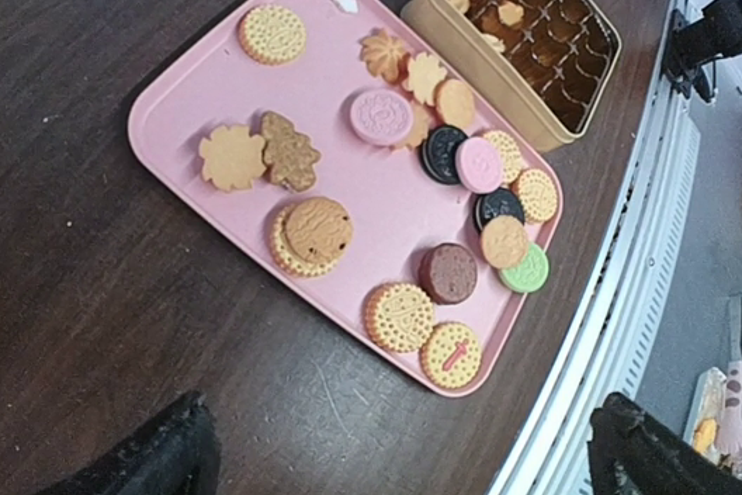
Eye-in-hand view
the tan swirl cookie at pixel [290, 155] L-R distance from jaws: 0.074 metres left
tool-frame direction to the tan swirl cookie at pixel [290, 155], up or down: down
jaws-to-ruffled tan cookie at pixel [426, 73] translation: 0.016 metres right, 0.013 metres up, 0.303 metres forward
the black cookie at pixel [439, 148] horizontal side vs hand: right
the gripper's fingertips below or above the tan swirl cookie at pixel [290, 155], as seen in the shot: below
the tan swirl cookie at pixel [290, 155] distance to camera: 0.299 metres
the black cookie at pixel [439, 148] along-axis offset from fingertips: 0.271 metres
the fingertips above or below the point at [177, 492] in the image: above
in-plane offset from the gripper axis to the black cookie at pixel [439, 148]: 0.025 metres right, 0.038 metres down
